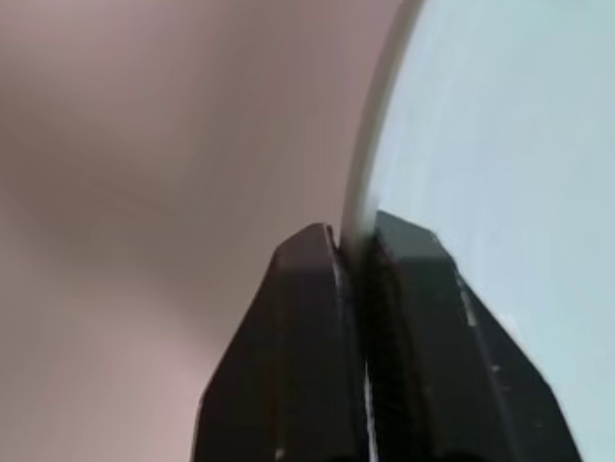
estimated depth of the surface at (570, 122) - 12.5 cm
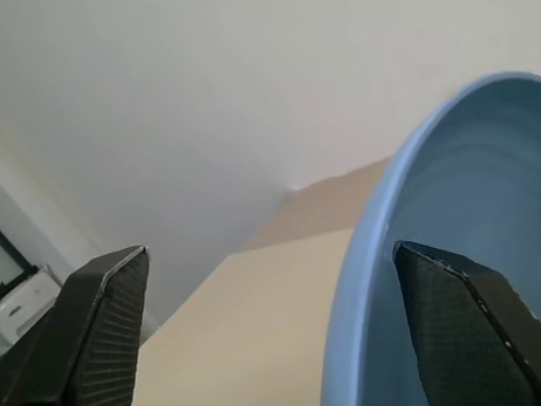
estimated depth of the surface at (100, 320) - 6.6 cm
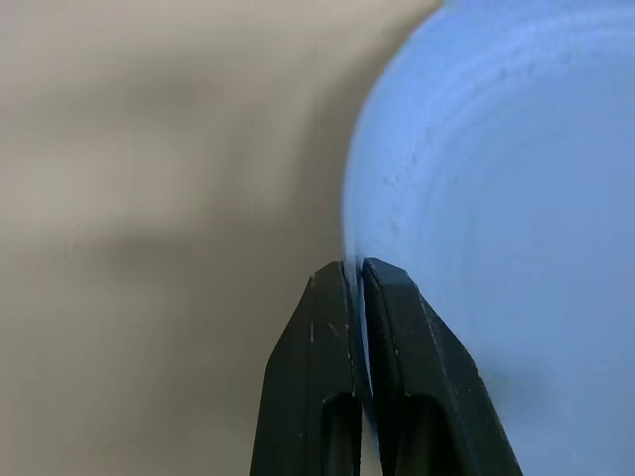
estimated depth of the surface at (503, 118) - 12.7 cm
